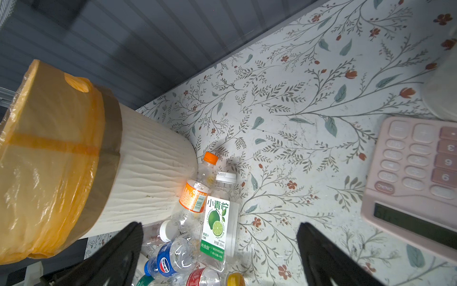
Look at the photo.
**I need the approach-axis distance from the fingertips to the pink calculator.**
7.5cm

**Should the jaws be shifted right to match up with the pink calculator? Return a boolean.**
true

